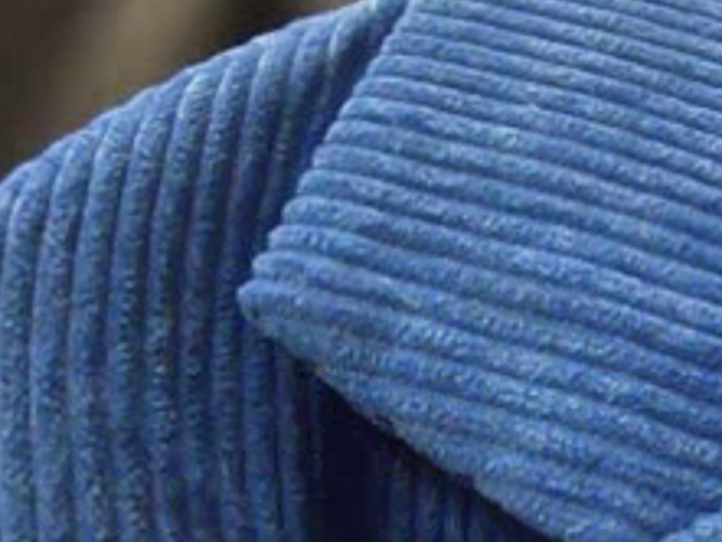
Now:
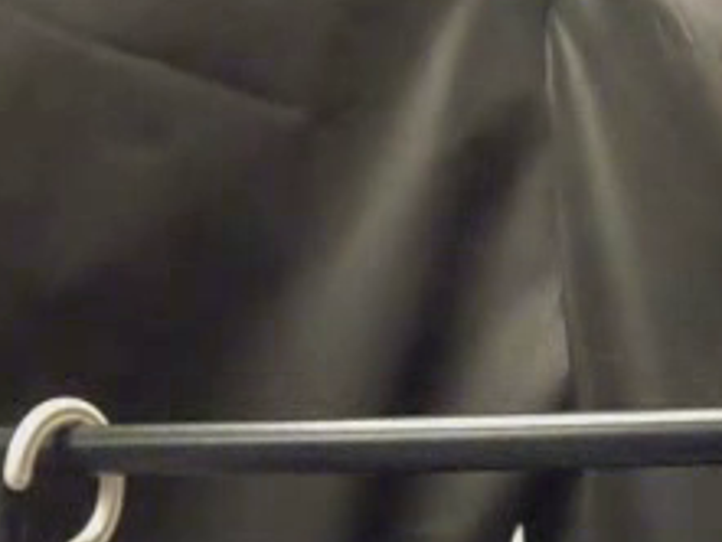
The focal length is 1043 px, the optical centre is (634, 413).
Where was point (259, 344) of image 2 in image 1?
[45, 82]
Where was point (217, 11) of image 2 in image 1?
out of view
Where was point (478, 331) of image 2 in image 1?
hidden
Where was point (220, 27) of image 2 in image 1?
out of view
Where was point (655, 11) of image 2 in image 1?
out of view
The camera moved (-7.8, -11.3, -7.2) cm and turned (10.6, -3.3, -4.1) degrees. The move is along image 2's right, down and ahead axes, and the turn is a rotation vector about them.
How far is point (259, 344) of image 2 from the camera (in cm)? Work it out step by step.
Same point in image 1: (45, 82)
Lens distortion: too large to triangulate
Depth by eye ≈ 75.6 cm
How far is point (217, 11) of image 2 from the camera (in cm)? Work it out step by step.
Same point in image 1: out of view, so can't triangulate
Depth by eye ≈ 74.0 cm
